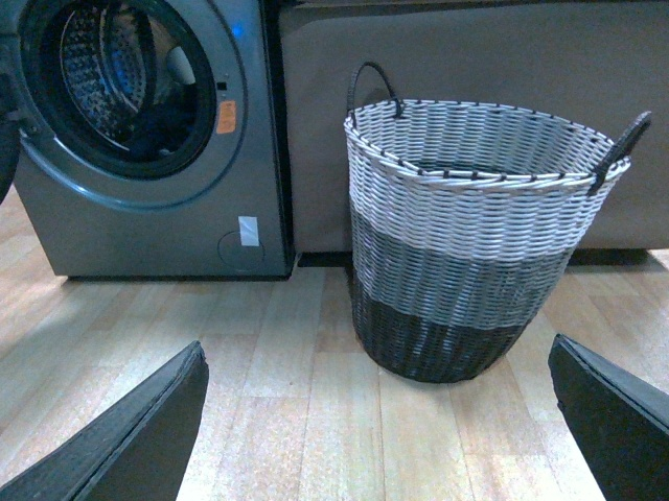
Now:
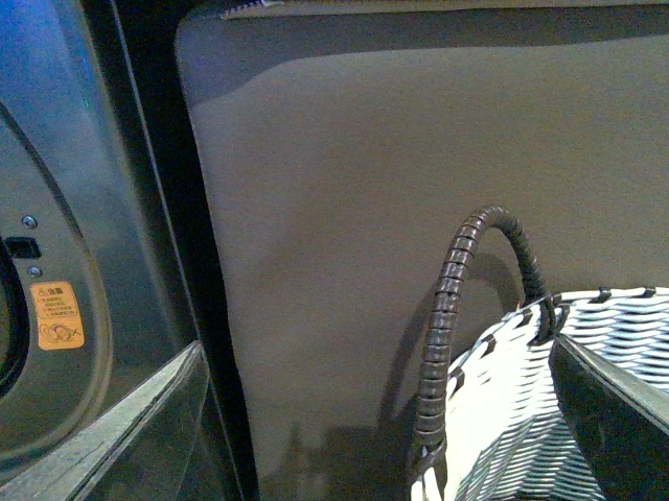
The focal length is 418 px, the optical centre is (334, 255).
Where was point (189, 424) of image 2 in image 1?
on the gripper
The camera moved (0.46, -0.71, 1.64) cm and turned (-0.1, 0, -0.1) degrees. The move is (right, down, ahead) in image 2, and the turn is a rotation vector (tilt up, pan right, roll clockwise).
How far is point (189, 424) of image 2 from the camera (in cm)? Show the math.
Same point in image 1: it moves with the camera, so can't triangulate
Depth by eye ≈ 9.2 cm
